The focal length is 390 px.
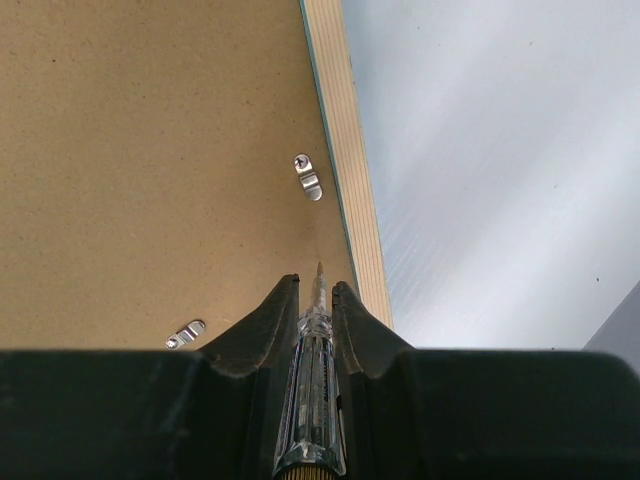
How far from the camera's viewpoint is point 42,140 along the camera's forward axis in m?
0.160

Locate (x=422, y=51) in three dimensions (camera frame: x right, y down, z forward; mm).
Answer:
(47, -88, 183)

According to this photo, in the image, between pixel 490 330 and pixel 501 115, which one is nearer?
pixel 501 115

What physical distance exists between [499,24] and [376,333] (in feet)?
0.565

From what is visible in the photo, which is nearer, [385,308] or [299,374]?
[299,374]

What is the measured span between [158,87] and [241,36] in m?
0.041

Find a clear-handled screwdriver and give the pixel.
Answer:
[313,380]

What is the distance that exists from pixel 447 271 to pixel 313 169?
0.100m

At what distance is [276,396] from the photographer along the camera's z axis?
0.076 m

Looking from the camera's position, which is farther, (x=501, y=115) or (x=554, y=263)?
(x=554, y=263)

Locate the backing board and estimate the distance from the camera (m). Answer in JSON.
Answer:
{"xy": [150, 150], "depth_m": 0.173}

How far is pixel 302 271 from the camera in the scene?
8.22 inches

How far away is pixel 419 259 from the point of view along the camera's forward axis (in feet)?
0.725

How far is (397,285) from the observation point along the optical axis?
224mm

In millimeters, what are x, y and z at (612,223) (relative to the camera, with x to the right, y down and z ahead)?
(179, -10, 238)

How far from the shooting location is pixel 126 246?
0.187 metres

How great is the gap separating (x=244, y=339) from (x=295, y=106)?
0.124 metres

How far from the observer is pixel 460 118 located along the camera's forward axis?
0.647 ft

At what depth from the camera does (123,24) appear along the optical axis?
15.2 cm
